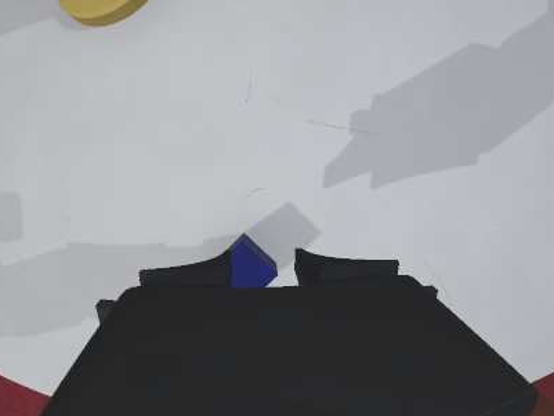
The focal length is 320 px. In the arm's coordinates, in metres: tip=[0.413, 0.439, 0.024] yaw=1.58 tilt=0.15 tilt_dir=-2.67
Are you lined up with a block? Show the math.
Block: at (250, 264)
Spot straight below the gripper: (263, 238)
Error right in the image ≈ -0.007 m
Error up in the image ≈ -0.009 m
Image right, in the arm's axes = (cos(yaw), sin(yaw)) = (cos(1.58), sin(1.58)) = (-0.009, 1.000)
Image up, in the arm's axes = (-sin(yaw), cos(yaw)) = (-1.000, -0.009)
Move = error right × image right + error up × image up = -0.007 × (-0.009, 1.000) + (-0.009) × (-1.000, -0.009) = (0.009, -0.007) m
New position = tip + move = (0.413, 0.439) + (0.009, -0.007) = (0.422, 0.432) m
Distance to move = √(0.009² + (-0.007)²) = 0.011 m
Lined up (within 0.02 m)? 0.011 < 0.02, so yes
